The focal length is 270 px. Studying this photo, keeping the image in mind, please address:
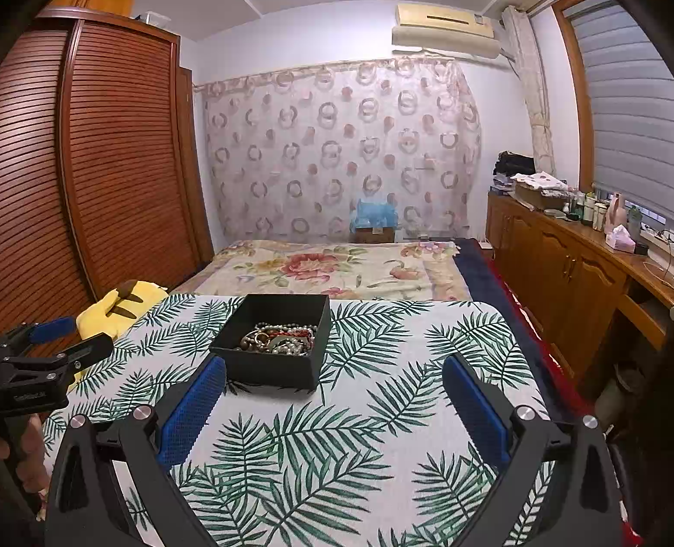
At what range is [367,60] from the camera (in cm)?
159.9

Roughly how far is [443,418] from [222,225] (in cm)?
248.9

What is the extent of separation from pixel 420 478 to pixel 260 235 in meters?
2.348

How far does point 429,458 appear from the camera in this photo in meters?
0.195

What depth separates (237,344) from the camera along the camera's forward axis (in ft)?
1.146

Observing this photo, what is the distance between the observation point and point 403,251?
4.537 ft

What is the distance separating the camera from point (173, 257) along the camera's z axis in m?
1.168

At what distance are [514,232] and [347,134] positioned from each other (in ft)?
4.804

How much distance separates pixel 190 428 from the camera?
0.232 ft

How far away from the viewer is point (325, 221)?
2.230 m

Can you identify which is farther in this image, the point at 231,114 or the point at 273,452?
the point at 231,114

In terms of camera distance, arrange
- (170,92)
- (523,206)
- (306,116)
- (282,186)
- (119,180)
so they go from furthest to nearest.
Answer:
(282,186), (306,116), (523,206), (170,92), (119,180)

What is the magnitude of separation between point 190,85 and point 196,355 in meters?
2.499

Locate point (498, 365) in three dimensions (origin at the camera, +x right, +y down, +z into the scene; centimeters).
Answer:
(21.2, 11.9, 28.6)

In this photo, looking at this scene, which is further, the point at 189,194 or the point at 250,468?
the point at 189,194

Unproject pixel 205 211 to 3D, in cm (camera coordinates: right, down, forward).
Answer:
(-119.1, -56.9, 216.0)

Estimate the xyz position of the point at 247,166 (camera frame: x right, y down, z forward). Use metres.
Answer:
(-0.768, -0.927, 2.069)

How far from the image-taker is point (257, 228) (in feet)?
7.559

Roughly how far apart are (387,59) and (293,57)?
758 millimetres

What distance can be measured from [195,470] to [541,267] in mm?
1732

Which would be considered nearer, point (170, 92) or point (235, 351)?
point (235, 351)

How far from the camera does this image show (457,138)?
176.5 cm

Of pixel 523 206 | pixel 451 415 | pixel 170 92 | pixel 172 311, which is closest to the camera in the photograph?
pixel 451 415
